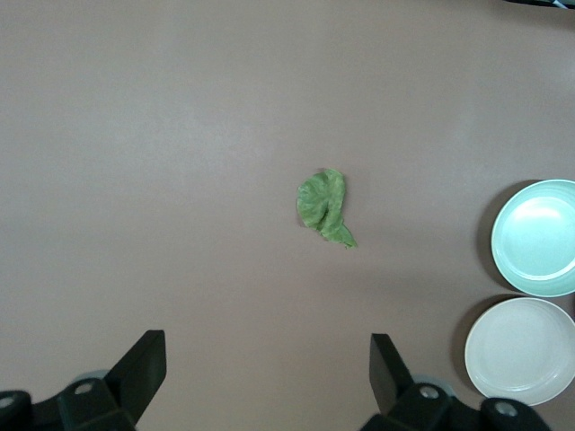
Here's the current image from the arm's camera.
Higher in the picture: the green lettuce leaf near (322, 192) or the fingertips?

The green lettuce leaf near (322, 192)

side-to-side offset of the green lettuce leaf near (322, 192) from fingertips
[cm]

Right 6.4 cm

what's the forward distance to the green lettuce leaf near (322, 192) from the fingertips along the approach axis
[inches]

About 17.3 in

